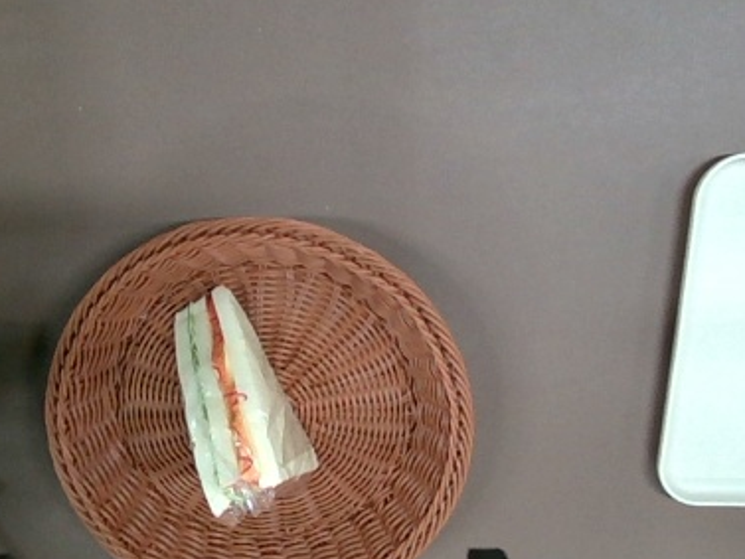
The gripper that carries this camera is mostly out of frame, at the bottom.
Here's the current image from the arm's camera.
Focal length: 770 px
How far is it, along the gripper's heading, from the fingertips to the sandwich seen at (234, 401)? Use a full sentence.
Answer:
Only counting the approach direction, the sandwich seen at (234, 401) is forward of the fingertip plane by 30.8 cm.
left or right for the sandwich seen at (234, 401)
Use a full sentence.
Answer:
With the gripper as reference, the sandwich seen at (234, 401) sits to the left.
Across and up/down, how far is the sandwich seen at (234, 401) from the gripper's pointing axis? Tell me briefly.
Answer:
Go 5.4 cm left and 5.9 cm down.
